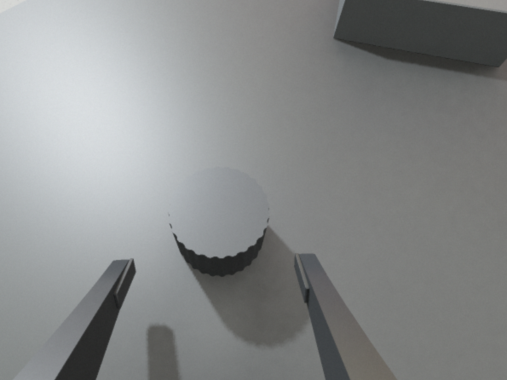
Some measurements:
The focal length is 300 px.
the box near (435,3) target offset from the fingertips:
5.9 inches to the right, 4.3 inches up and 5.4 inches forward
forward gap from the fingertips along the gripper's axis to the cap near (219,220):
0.4 inches
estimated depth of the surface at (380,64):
9.2 inches
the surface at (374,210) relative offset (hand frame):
3.3 inches to the right, 0.0 inches up and 1.7 inches forward
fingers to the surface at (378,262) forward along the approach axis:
0.7 inches
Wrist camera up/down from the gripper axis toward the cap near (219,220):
Up
